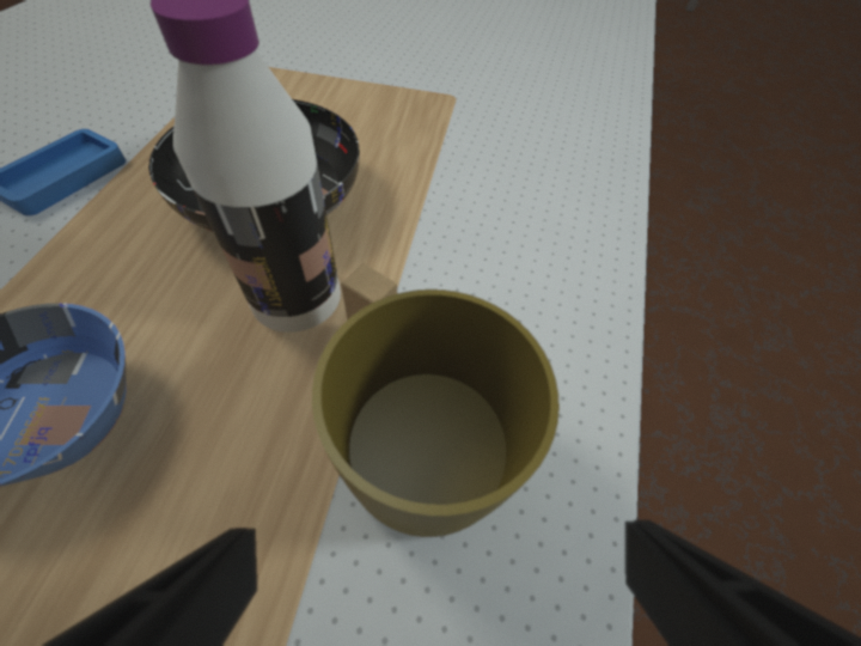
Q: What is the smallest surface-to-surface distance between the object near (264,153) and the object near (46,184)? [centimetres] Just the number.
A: 16.5
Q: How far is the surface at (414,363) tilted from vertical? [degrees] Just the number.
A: 5
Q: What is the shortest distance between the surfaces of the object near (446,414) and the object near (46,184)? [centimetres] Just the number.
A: 26.6
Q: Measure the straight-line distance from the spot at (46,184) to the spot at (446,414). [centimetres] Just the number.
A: 31.1
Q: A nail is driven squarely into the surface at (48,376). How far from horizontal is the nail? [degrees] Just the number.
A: 90
